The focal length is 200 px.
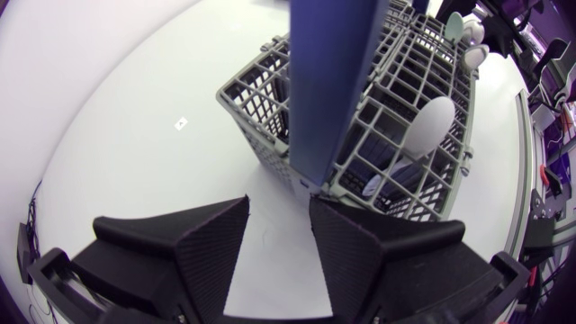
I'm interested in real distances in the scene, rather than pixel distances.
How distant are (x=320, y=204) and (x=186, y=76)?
0.32 m

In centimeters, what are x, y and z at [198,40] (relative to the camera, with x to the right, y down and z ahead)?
(-16.7, -22.0, 35.6)

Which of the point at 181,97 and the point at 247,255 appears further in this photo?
the point at 181,97

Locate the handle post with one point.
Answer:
(328, 81)

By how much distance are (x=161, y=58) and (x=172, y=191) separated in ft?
0.98

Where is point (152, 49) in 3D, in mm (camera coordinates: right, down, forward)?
(-302, -230, 376)

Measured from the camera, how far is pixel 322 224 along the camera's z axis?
0.287 feet

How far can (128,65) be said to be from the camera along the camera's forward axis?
0.37m

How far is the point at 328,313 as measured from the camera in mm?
147

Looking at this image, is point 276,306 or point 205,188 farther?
point 205,188

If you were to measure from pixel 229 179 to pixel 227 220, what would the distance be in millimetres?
148

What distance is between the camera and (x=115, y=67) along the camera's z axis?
38.8 cm

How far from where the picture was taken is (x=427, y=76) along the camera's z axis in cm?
11.4

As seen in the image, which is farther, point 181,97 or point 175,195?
point 181,97

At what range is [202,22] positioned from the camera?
391 millimetres

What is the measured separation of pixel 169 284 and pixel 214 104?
0.26 meters

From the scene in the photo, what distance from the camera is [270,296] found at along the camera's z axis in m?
0.16

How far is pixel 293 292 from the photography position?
16.2cm
